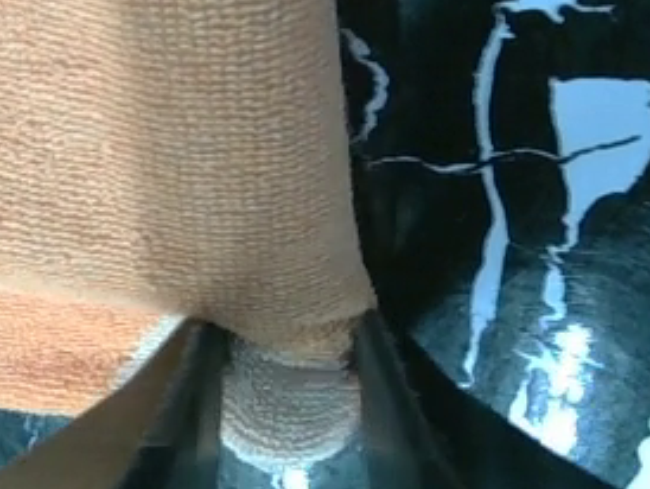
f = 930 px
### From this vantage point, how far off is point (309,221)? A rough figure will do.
12cm.

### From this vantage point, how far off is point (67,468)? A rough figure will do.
8cm.

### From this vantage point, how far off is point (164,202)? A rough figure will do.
12cm.

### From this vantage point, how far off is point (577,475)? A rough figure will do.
8cm.

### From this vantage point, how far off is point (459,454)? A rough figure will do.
9cm.

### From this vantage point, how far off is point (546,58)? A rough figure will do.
11cm.

